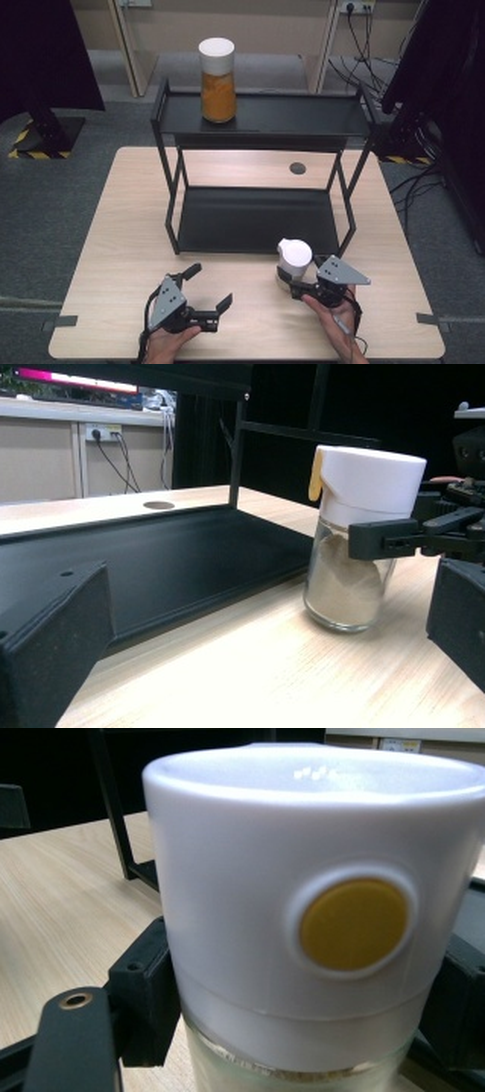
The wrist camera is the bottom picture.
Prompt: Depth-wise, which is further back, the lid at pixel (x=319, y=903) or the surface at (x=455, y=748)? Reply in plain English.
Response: The surface at (x=455, y=748) lies farther out.

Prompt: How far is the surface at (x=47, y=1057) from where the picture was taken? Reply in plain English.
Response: 5.4 centimeters or so.

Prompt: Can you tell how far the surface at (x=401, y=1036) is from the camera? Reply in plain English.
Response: I'd estimate 6.7 centimeters.

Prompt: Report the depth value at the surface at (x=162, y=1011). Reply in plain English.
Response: 7.6 centimeters from the camera.

